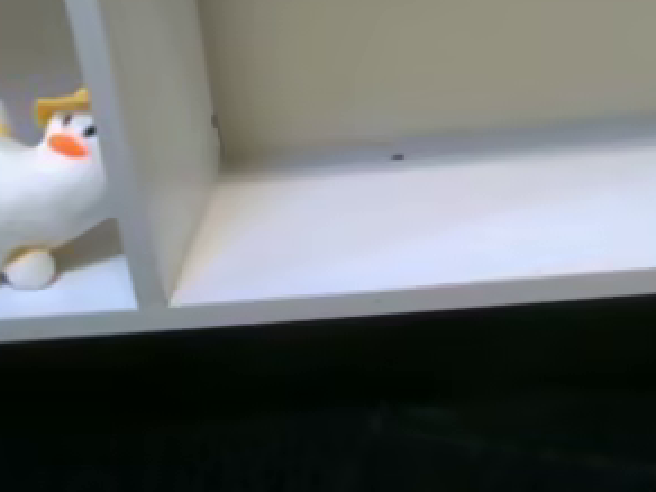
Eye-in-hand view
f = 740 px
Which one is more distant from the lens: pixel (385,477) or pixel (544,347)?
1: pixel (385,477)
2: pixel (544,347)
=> 2
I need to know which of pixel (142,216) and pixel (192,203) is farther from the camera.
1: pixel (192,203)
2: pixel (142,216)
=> 1
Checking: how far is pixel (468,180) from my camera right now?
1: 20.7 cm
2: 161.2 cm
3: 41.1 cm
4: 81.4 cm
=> 3
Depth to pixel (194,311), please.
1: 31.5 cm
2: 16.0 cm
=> 1
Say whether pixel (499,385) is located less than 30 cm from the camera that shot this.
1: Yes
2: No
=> 2
